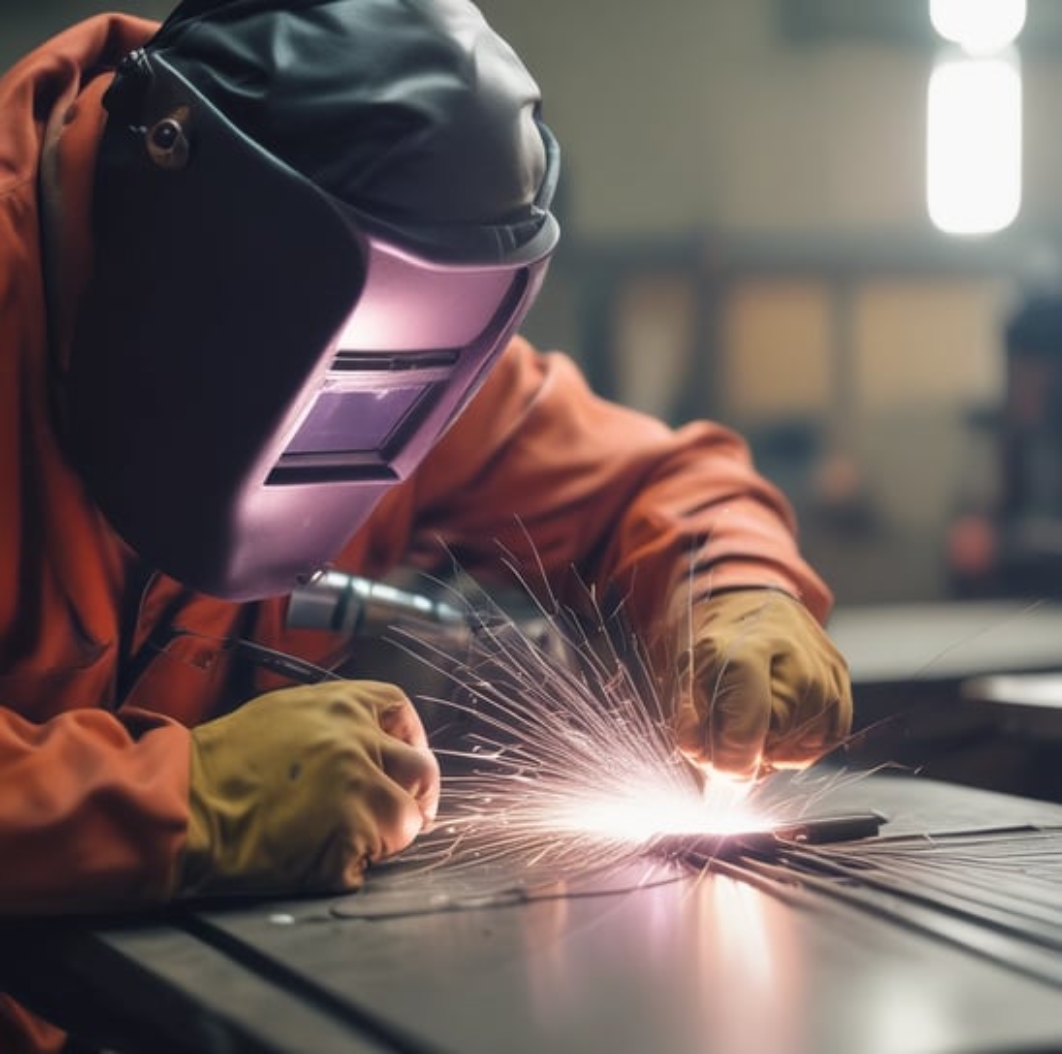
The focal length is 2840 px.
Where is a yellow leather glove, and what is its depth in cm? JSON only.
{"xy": [307, 789], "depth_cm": 154.7}
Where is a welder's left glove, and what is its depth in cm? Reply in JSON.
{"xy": [758, 686], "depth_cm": 175.0}
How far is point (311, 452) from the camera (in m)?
1.683
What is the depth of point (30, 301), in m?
1.673
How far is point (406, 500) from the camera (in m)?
2.052
